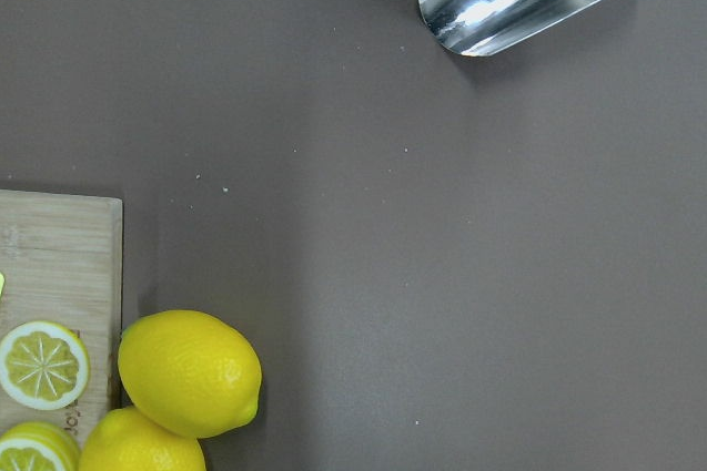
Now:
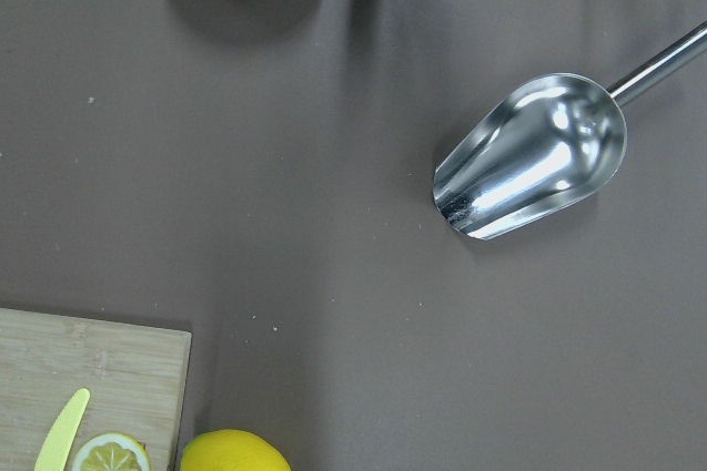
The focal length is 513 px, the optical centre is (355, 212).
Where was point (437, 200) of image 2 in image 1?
[424, 10]
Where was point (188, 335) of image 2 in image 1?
[116, 202]
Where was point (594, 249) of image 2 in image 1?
[628, 68]
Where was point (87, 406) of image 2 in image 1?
[3, 291]
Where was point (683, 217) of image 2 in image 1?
out of view
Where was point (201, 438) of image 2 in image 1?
[140, 321]
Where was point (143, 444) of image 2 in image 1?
[77, 332]
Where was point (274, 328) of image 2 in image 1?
[224, 189]
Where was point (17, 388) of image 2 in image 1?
out of view
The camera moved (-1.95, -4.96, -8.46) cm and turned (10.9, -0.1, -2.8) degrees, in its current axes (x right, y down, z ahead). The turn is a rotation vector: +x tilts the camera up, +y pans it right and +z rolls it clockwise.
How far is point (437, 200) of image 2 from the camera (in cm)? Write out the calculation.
Same point in image 1: (424, 10)
Lens distortion: small
Corrected for the turn = (424, 10) rotated by (-10.9, 0.1, 2.8) degrees = (428, 119)
Shift in y = 119 - 200 = -81 px
Pixels from centre = 119 - 212 = -93 px
Depth = (focal length · move down - pixels from centre · move ahead) / shift = (513 · (-4.96) - (-93) · (-8.46)) / (-81) = (-2544.48 - 786.78) / (-81) = -3331.26 / (-81) = 41.1 cm
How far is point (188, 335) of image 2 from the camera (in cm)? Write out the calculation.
Same point in image 1: (116, 202)
Lens distortion: small
Corrected for the turn = (116, 202) rotated by (-10.9, 0.1, 2.8) degrees = (113, 288)
Shift in x = 113 - 188 = -75 px
Pixels from centre = 113 - 355 = -242 px
Depth = (focal length · move right - pixels from centre · move ahead) / shift = (513 · (-1.95) - (-242) · (-8.46)) / (-75) = (-1000.35 - 2047.32) / (-75) = -3047.67 / (-75) = 40.6 cm
